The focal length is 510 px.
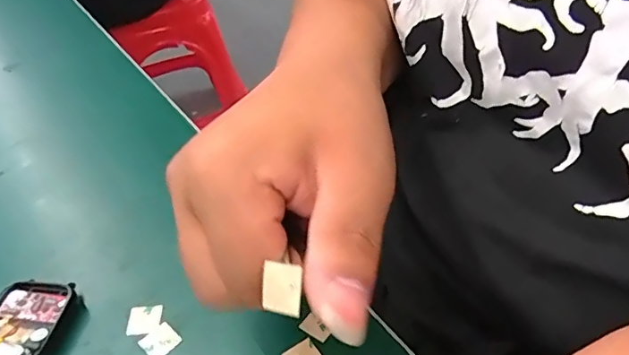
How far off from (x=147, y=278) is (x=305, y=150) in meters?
0.143

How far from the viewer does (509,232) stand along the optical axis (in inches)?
9.81

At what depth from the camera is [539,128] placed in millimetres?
236

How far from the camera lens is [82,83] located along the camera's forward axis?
0.436 m

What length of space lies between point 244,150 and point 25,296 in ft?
0.539

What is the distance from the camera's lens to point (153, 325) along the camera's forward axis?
0.259 meters

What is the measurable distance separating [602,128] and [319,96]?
0.388 feet

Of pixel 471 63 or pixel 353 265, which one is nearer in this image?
pixel 353 265

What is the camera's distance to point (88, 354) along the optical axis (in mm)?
252

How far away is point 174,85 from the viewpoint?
5.392 ft

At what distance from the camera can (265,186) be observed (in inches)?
7.01

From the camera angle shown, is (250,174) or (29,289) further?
(29,289)

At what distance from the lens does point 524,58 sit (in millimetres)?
218

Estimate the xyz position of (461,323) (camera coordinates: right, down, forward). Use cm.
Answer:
(9.5, 9.4, 31.9)

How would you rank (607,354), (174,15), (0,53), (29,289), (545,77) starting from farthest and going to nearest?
1. (174,15)
2. (0,53)
3. (29,289)
4. (545,77)
5. (607,354)

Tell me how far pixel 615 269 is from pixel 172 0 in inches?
46.26

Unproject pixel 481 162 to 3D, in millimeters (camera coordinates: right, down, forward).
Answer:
(89, -8, 263)

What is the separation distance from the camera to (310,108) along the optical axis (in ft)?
0.616

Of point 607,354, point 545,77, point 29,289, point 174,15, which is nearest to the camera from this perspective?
point 607,354

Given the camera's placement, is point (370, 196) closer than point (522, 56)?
Yes

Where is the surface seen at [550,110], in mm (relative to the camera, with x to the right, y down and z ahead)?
(109, -31, 225)

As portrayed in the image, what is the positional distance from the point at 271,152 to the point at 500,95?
0.128 m

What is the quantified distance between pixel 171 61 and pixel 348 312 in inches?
63.07
